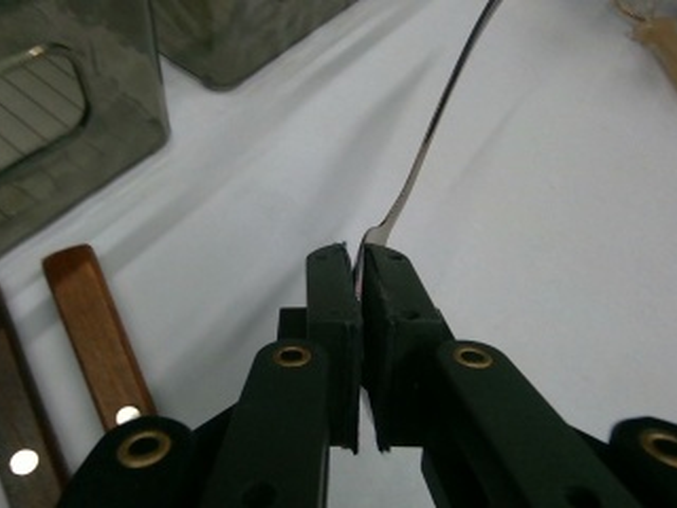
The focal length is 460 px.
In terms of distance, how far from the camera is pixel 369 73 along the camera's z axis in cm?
23.9

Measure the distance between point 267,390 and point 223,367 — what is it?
91mm

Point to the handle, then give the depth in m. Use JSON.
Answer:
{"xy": [436, 117], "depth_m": 0.228}

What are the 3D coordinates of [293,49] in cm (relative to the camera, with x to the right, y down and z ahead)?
(-2.4, -10.6, 23.8)

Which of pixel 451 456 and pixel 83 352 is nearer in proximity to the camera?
pixel 451 456

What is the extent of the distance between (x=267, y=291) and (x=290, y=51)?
138mm

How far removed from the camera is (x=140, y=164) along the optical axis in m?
0.183

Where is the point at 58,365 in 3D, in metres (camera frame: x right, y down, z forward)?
(-0.087, 0.035, 0.137)

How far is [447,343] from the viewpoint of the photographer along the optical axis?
76 mm

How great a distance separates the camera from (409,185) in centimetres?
20.3

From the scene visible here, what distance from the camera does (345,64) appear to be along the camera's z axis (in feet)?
0.786

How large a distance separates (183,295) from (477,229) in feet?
0.400

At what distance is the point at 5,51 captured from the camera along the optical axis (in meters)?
0.110

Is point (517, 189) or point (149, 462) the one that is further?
point (517, 189)

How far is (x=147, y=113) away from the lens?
0.167m

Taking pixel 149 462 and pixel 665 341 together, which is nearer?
pixel 149 462

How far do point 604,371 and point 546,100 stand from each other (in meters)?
0.151

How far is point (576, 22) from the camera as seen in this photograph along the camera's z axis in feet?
0.993
